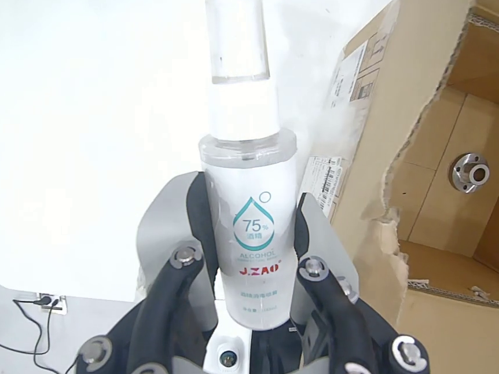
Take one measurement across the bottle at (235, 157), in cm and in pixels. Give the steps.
Real span ≈ 3.7 cm
Endpoints: (201, 158), (294, 156)
Span in pixels = √((294 − 201)² + (158 − 156)²) = 93 px
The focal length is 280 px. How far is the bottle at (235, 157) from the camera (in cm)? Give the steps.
Depth = focal length × real span / span in pixels = 280 × 3.7 / 93 = 11.1 cm
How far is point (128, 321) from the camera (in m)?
0.081
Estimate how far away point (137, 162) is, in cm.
37.7
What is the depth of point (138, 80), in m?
0.352
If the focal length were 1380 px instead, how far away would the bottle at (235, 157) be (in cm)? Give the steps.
Depth = focal length × real span / span in pixels = 1380 × 3.7 / 93 = 54.9 cm
